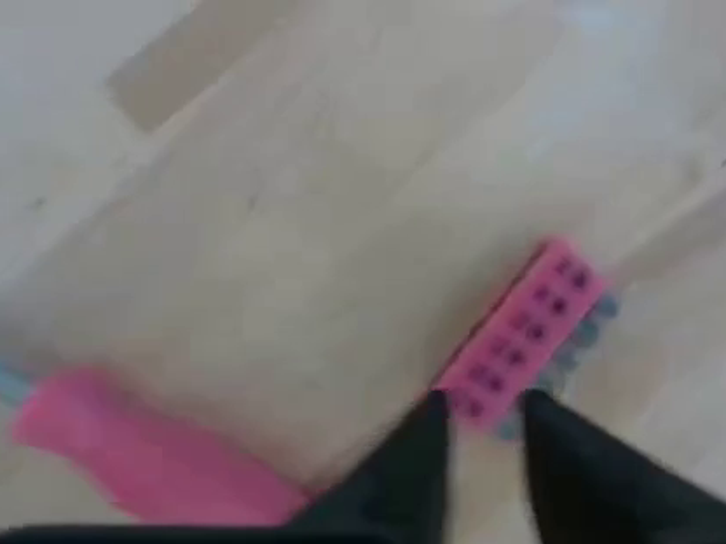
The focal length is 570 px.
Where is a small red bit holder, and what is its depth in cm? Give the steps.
Position in the image: (519, 340)
Edges: (489, 311), (551, 362)
Apparent span = √((551 − 489)² + (362 − 311)²) = 80 px
Actual span ≈ 1.9 cm
Distance from the camera = focal length × actual span / apparent span = 570 × 1.9 / 80 = 13.5 cm
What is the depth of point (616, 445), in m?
0.078
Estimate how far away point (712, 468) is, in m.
0.157
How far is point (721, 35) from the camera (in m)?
0.136
